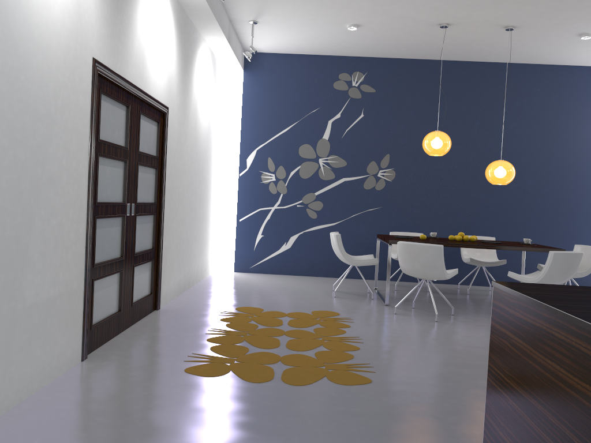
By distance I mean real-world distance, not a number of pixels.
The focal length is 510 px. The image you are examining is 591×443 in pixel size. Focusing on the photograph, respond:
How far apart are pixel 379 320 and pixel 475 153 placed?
156 inches

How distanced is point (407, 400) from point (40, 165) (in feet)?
8.29

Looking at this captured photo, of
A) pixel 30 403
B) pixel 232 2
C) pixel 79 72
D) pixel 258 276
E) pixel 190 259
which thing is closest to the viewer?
pixel 30 403

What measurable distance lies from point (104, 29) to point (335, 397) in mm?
2923

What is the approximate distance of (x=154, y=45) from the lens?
15.3ft

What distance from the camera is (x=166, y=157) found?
519cm

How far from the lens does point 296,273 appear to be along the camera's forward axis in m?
8.16

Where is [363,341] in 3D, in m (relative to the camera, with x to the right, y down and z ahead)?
(0.59, 1.03, 4.41)

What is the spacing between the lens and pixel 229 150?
27.7 ft

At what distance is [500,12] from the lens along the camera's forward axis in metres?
5.98

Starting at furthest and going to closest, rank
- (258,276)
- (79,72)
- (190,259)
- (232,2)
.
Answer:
(258,276) → (190,259) → (232,2) → (79,72)

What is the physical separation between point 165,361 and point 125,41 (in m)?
2.45

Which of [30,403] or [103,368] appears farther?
[103,368]

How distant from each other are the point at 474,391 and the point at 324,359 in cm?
107

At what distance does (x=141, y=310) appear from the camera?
4.74 metres

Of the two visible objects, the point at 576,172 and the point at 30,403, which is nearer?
the point at 30,403

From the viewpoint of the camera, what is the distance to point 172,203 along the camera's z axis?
5.52 m

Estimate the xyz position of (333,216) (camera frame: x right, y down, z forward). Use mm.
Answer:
(599, -87, 8110)

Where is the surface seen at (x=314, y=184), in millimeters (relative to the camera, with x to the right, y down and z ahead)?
(306, -580, 8106)

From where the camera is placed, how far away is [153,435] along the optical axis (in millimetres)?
2470

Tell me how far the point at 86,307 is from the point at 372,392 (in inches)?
78.6

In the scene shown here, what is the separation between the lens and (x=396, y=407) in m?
2.98
